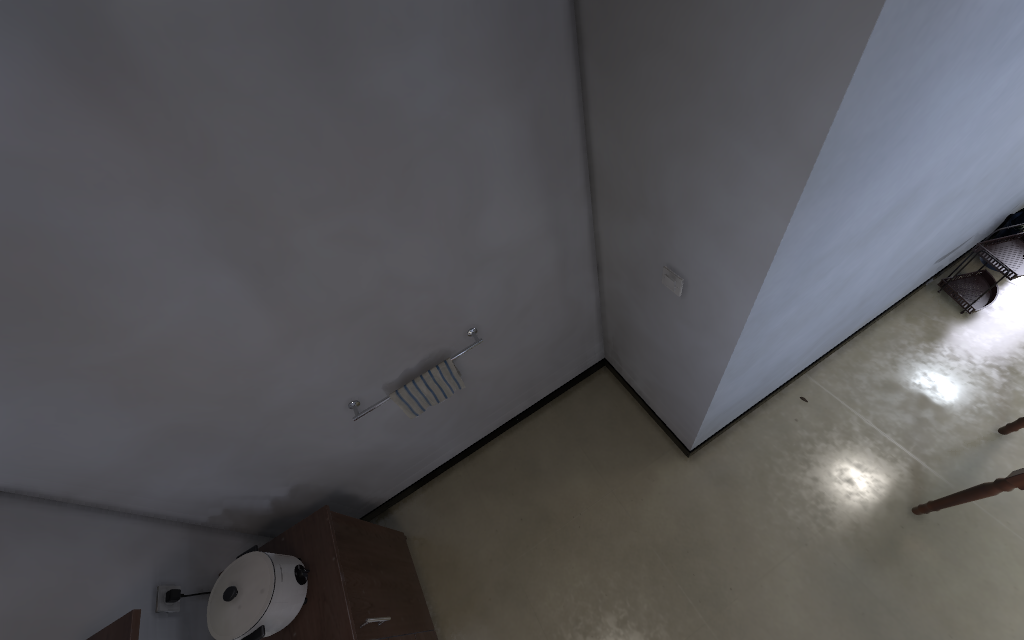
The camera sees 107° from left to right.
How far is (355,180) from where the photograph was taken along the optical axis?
1026mm

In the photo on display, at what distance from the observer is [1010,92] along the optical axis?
95.5 centimetres

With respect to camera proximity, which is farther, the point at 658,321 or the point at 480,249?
the point at 658,321

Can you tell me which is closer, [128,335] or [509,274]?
[128,335]

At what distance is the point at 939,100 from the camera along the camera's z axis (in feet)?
2.57

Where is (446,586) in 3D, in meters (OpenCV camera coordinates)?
(-0.347, 1.411, 2.031)

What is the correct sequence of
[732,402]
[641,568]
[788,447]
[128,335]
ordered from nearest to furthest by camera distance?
[128,335], [732,402], [641,568], [788,447]

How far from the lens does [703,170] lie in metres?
0.93

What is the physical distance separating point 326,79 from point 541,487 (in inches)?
82.62

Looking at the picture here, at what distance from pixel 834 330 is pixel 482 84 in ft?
6.45

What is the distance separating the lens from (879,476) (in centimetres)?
186.8

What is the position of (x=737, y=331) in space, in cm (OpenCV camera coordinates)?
(67.8, 3.5, 115.4)

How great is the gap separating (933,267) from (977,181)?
1.01 m

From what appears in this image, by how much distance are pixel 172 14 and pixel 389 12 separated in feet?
1.29

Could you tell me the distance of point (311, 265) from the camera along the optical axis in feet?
3.67

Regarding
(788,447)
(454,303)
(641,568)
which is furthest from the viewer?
(788,447)

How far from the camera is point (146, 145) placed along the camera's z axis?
782 mm

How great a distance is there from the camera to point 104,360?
1.01 m

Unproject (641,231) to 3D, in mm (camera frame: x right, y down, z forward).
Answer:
(444, -304, 1316)

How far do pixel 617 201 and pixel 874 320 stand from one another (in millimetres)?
1987

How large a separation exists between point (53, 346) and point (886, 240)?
94.58 inches

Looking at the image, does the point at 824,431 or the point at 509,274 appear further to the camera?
the point at 824,431

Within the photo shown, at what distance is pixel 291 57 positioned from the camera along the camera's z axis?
0.81 m
